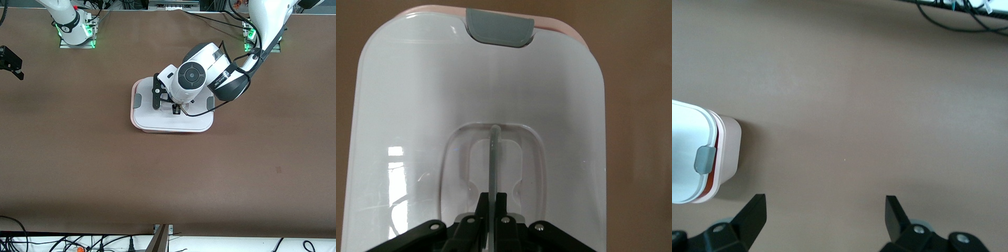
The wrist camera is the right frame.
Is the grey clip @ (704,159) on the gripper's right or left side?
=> Left.
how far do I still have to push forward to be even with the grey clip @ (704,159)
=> Around 0.311 metres.
